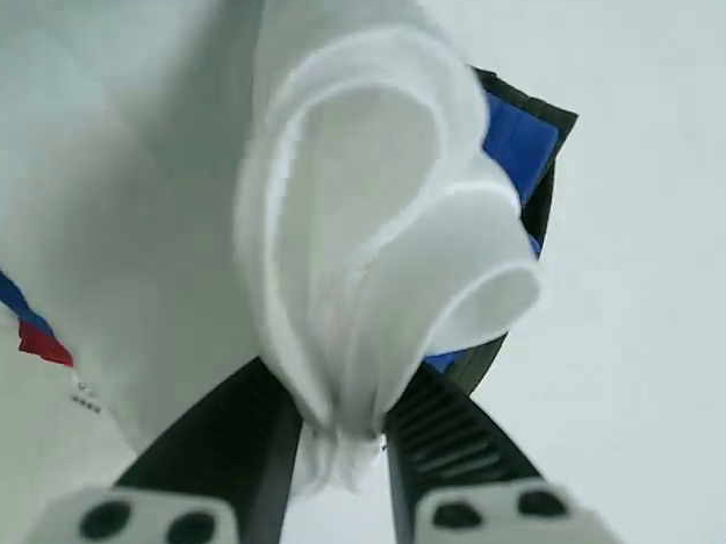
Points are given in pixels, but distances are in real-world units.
**distance from the point at x=141, y=113 to the point at x=560, y=344?**
23.1 centimeters.

**Would the point at x=691, y=70 be more than 20 centimeters from the camera in this shot?**
Yes.

**I'm trying to tell which is farther from the camera, the point at x=141, y=113 or the point at x=675, y=216.**
The point at x=675, y=216.

